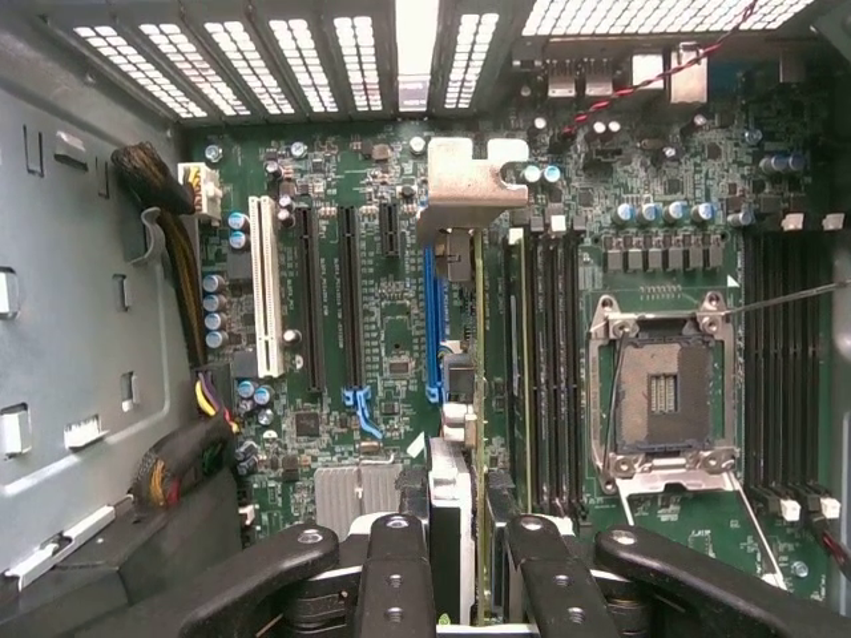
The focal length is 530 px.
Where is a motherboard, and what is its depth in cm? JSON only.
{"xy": [628, 371], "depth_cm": 26.6}
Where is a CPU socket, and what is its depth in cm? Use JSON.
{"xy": [660, 366], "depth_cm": 26.7}
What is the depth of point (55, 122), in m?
0.166
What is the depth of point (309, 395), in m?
0.264
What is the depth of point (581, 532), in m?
0.266
